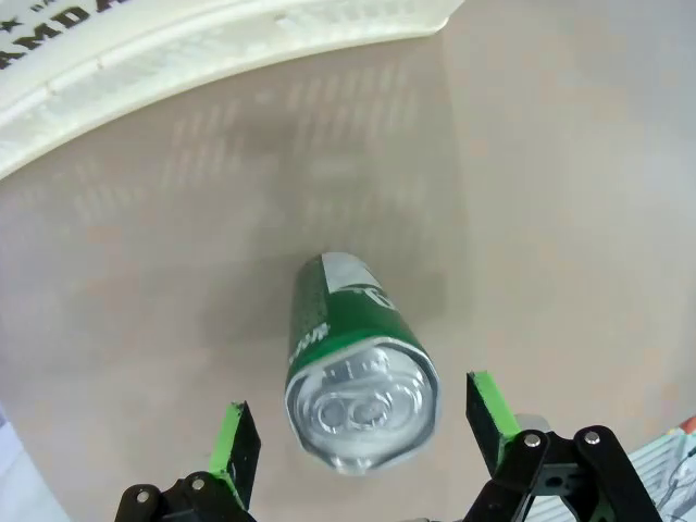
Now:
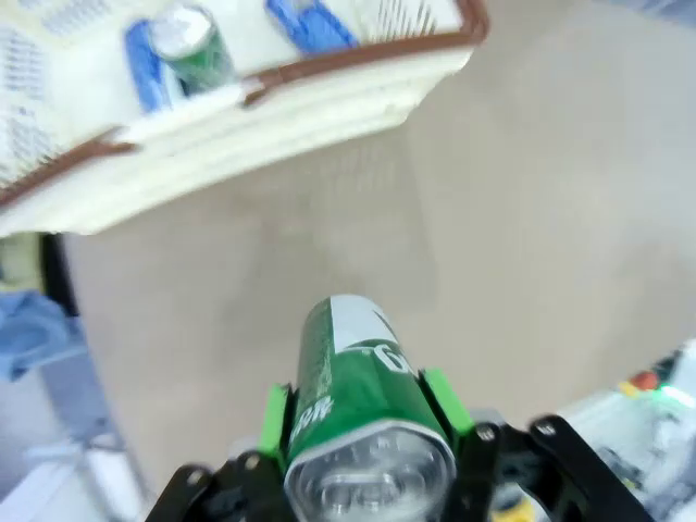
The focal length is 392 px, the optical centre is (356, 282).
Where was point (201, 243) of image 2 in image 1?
[89, 217]
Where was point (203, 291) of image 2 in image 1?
[95, 294]
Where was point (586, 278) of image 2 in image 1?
[670, 304]
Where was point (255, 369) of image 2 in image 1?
[175, 409]
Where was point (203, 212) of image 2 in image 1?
[91, 168]
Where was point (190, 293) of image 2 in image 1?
[78, 294]
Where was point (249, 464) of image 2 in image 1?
on the gripper
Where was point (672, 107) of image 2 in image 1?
out of view
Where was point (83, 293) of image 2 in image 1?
out of view
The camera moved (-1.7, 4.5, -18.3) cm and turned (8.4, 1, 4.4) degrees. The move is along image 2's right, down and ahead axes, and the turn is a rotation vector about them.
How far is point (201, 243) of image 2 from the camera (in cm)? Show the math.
Same point in image 1: (89, 217)
Lens distortion: too large to triangulate
Depth by eye ~ 40.0 cm
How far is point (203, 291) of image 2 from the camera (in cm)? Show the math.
Same point in image 1: (95, 294)
Lens distortion: too large to triangulate
Depth by eye ~ 40.8 cm
